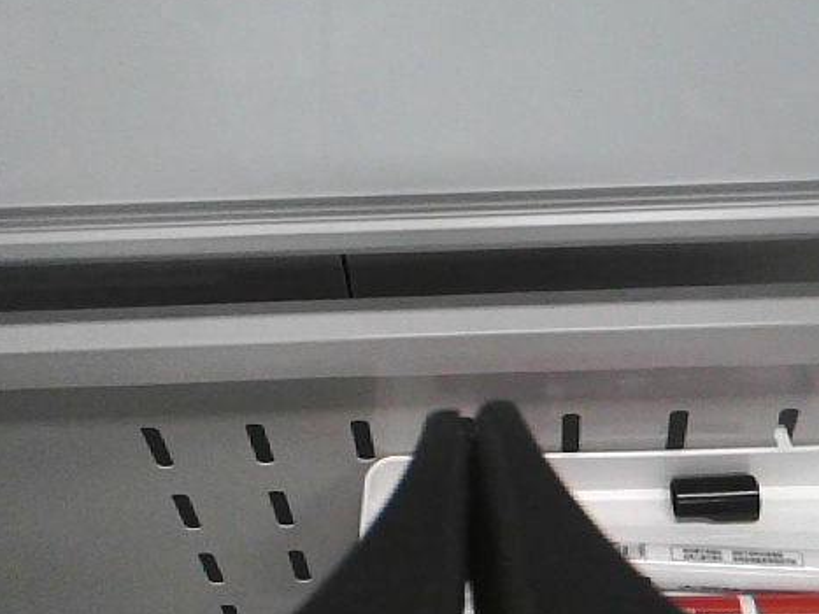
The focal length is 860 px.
If every pixel's x were replaced by width minus x, which side would the loose black cap at 714,495 land on, right or left?
Options: right | left
left

In photo terms, if a rope tied to the loose black cap at 714,495 is pulled rightwards, does the loose black cap at 714,495 move toward the centre or away from the centre?
Options: away from the centre | toward the centre
away from the centre

